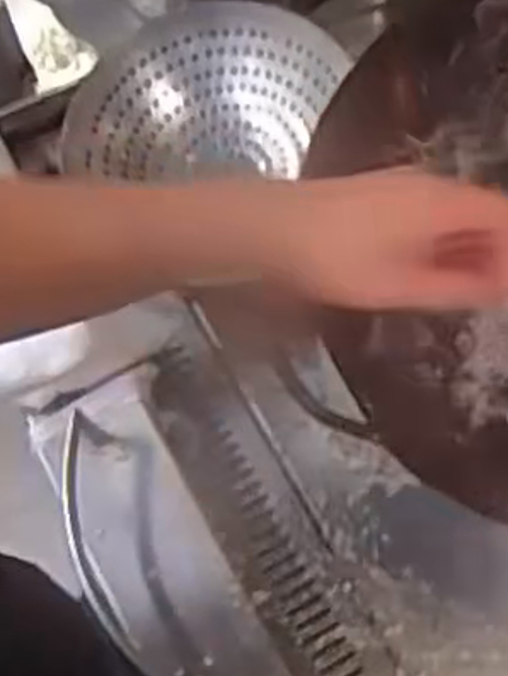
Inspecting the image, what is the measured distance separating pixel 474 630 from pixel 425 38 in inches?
16.72

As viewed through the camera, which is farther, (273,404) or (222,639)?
(273,404)

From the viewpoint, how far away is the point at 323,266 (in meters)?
0.553

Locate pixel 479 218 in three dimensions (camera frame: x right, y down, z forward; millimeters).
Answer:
(116, -61, 570)

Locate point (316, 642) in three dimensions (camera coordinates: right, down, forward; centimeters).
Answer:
(4.5, 21.9, 81.5)

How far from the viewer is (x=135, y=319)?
813 millimetres

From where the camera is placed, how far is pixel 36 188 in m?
0.544

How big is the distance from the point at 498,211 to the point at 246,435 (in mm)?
366

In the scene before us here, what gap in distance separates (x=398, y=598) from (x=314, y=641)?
0.221 ft

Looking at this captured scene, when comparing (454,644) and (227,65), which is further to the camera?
(227,65)

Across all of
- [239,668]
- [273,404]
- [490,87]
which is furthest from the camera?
[273,404]

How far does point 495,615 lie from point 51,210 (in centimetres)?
45.5

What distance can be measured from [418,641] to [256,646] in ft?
0.435

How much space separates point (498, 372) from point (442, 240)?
21.8 cm

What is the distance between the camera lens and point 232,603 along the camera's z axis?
0.756 meters

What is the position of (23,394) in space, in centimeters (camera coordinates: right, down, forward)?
(-16.1, 3.9, 81.7)

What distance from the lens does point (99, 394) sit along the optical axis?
2.669 feet

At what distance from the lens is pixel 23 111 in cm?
95.2

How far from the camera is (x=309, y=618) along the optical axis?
32.31 inches

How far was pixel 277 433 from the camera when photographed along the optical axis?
2.918ft

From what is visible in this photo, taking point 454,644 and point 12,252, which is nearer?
point 12,252

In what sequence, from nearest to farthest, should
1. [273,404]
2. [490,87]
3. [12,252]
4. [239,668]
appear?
[12,252] < [239,668] < [490,87] < [273,404]

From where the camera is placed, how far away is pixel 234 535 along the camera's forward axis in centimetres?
85.0
